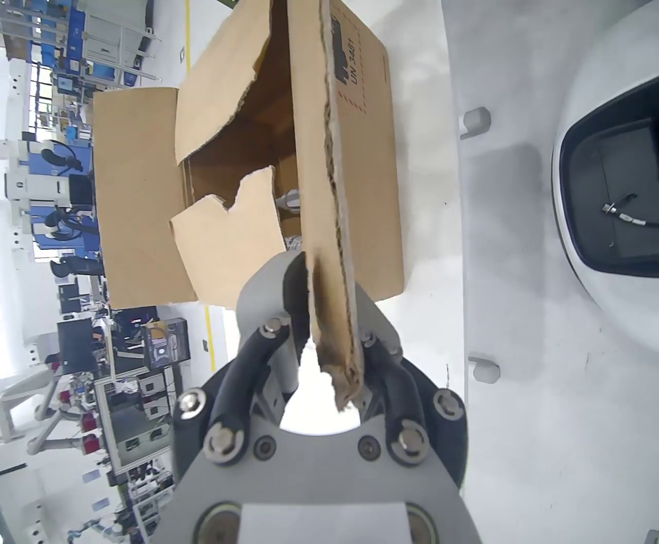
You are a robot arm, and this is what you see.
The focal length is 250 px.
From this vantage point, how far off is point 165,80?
2659mm.
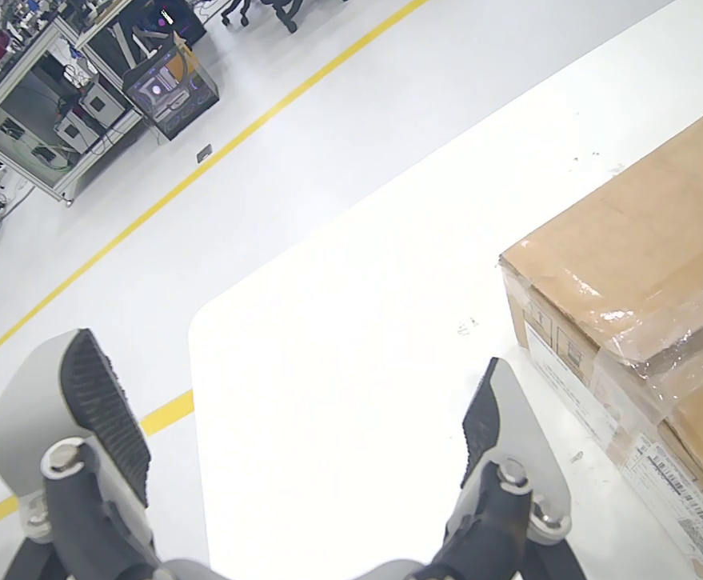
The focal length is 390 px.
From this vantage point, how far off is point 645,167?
285mm.
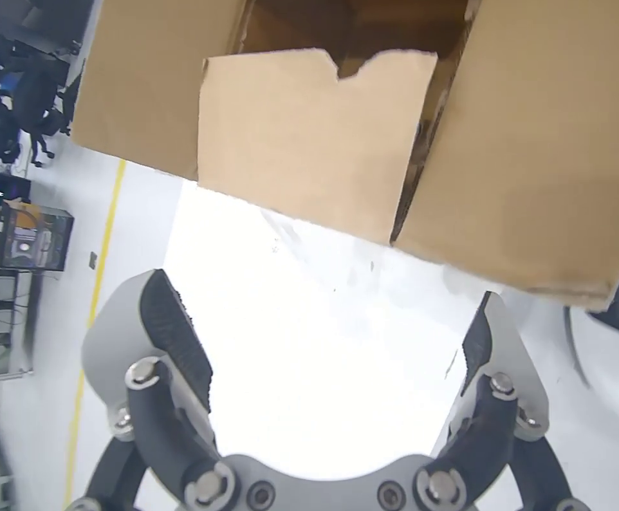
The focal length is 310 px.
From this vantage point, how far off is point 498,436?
67mm.
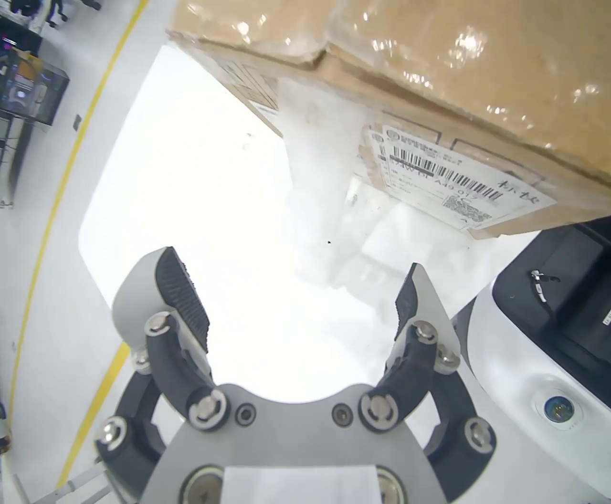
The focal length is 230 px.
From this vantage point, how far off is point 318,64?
94mm.
